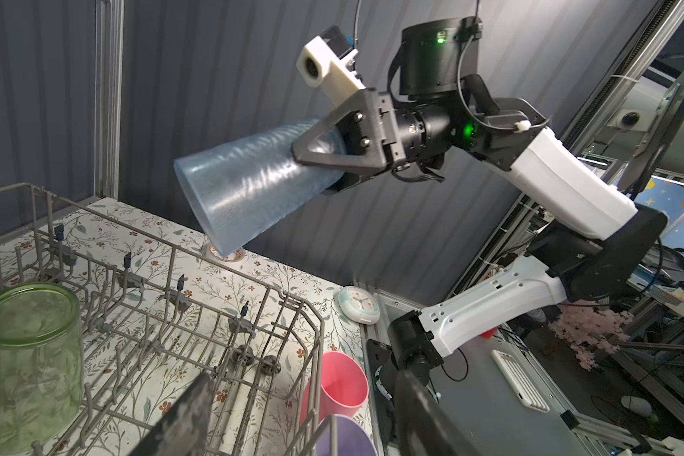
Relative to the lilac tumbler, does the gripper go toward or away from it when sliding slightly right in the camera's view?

toward

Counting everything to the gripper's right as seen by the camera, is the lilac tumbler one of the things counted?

yes

